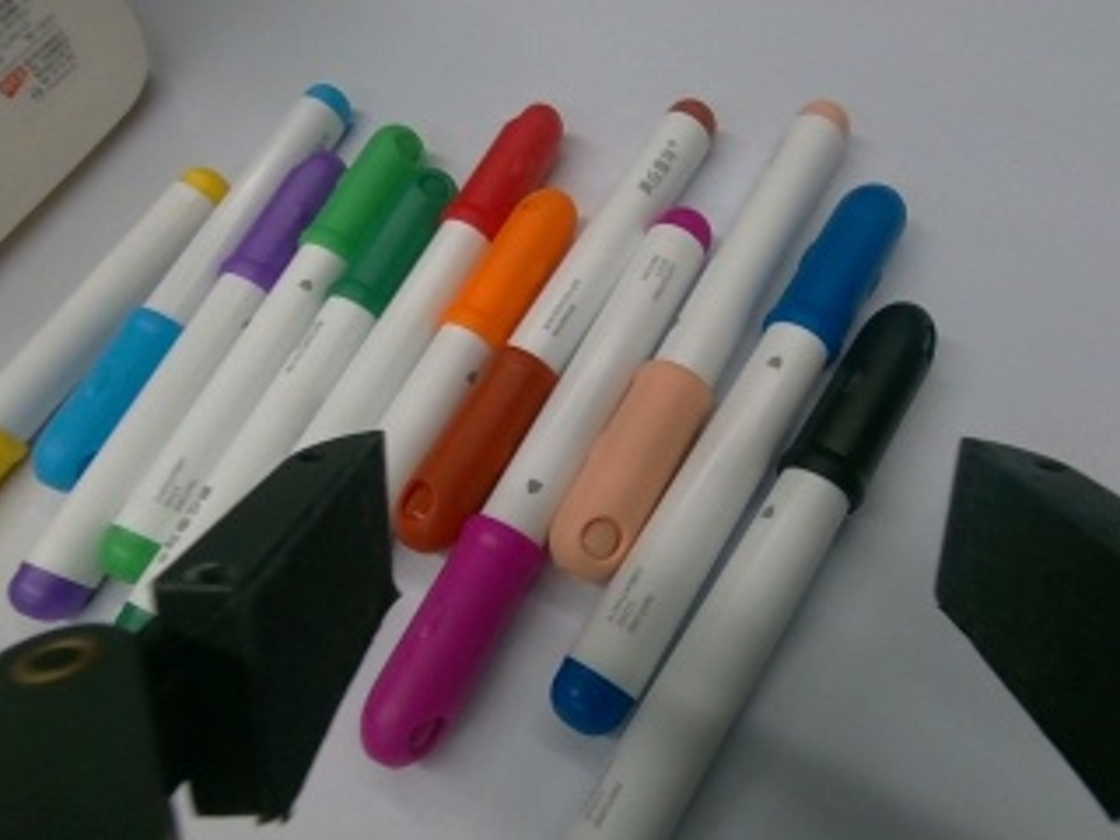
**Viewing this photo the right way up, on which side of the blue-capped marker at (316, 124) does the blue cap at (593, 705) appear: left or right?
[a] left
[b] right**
b

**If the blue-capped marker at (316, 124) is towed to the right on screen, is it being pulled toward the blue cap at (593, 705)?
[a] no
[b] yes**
b

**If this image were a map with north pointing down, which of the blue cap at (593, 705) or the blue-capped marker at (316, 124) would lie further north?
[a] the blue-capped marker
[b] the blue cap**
b

